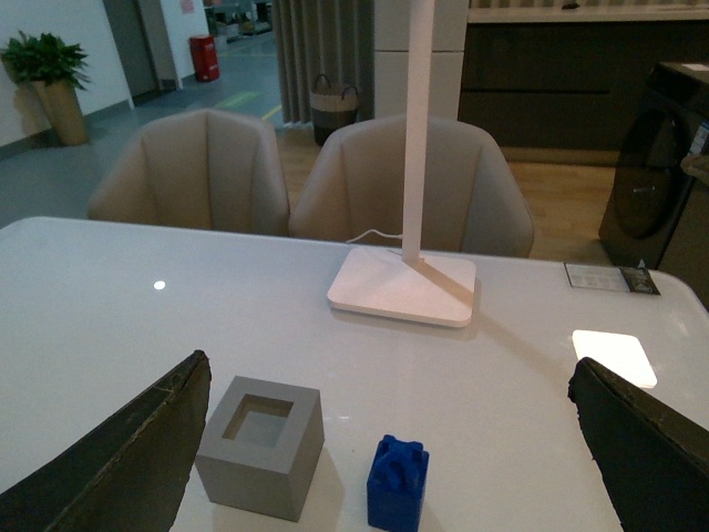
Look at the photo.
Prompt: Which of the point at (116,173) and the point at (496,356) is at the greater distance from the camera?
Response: the point at (116,173)

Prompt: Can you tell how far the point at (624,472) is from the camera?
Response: 8.3 centimetres

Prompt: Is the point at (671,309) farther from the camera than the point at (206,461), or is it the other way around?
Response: the point at (671,309)

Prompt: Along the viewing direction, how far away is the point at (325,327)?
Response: 63.2 centimetres

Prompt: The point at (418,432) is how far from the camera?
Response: 46.5 centimetres

